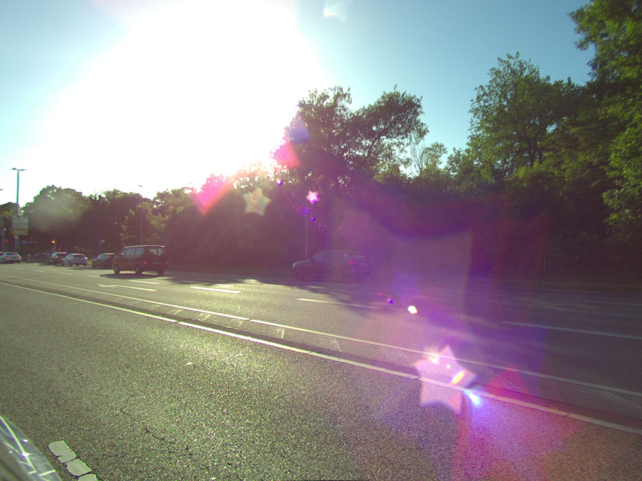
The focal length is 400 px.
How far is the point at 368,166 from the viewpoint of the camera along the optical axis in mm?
40509

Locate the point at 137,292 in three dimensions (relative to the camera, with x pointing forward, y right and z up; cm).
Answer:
(1482, -669, -184)

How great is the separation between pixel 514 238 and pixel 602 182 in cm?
644

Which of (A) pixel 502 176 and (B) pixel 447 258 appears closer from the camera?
(B) pixel 447 258

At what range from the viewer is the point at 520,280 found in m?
21.3

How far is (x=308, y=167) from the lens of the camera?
32.0 m

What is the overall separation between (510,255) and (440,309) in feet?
49.9

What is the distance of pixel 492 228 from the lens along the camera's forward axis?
22.8m

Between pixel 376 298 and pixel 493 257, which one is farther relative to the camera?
pixel 493 257

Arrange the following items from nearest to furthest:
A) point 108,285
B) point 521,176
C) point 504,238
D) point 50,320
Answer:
1. point 50,320
2. point 108,285
3. point 504,238
4. point 521,176

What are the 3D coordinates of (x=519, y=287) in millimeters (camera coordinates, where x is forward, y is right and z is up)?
(17140, 8634, -2008)

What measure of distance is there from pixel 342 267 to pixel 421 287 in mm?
3941

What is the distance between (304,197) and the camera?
37.8 meters

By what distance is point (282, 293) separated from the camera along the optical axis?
562 inches

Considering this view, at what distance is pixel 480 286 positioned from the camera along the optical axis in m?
18.3

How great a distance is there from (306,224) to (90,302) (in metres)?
22.5

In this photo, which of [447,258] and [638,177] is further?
[447,258]

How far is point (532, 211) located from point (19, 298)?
93.0ft

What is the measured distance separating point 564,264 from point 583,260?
1.31m

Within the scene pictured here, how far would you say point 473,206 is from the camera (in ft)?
85.0

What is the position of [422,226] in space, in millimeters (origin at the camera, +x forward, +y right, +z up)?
(25288, 6454, 850)

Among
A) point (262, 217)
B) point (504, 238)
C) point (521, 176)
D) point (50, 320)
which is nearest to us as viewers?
point (50, 320)

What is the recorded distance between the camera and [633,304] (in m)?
11.5
